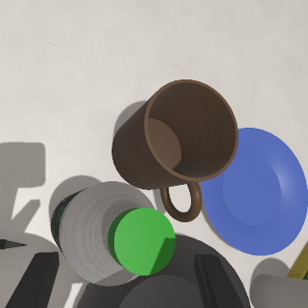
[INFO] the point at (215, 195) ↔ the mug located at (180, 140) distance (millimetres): 81
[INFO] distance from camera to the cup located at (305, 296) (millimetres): 311
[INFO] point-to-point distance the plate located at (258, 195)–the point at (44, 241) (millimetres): 274
